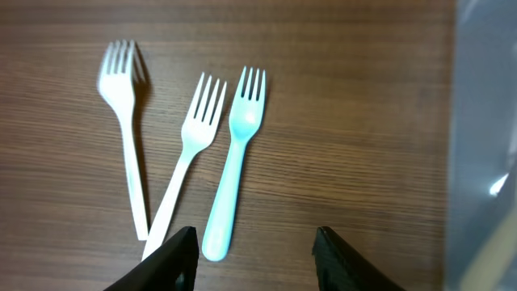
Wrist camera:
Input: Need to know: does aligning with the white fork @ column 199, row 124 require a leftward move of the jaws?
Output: yes
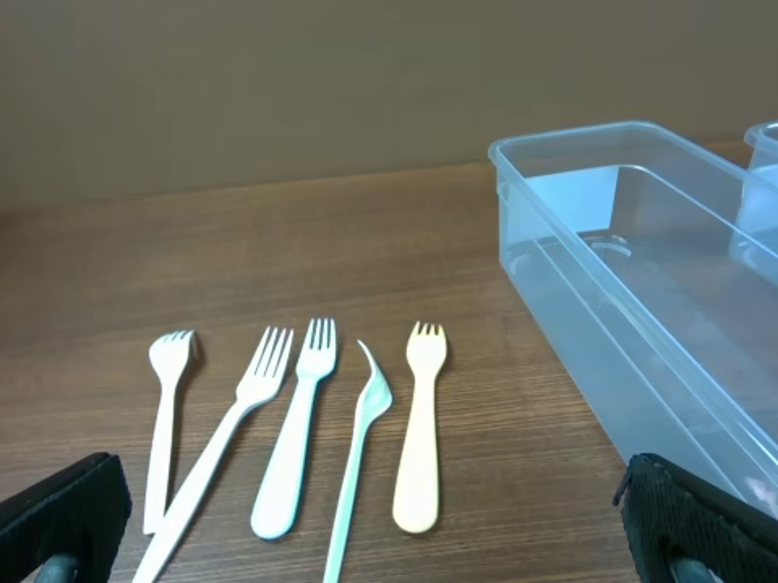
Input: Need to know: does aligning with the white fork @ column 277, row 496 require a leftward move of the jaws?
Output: yes
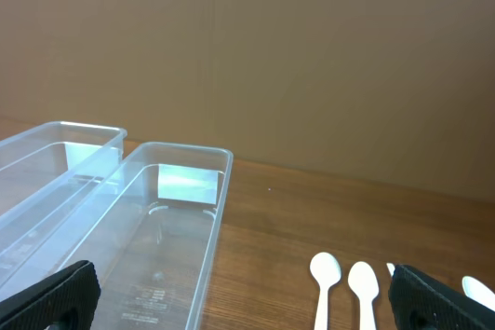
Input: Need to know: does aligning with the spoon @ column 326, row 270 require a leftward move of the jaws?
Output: no
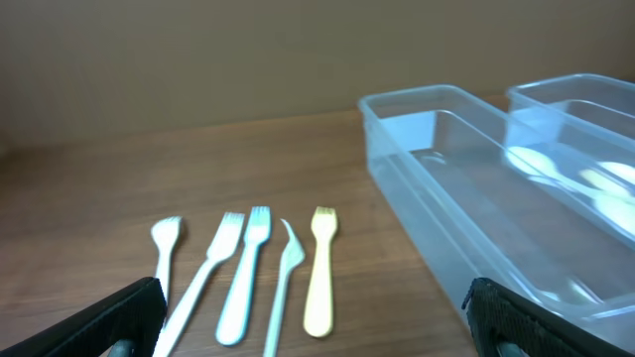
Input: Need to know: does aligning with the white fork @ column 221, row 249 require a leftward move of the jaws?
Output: yes
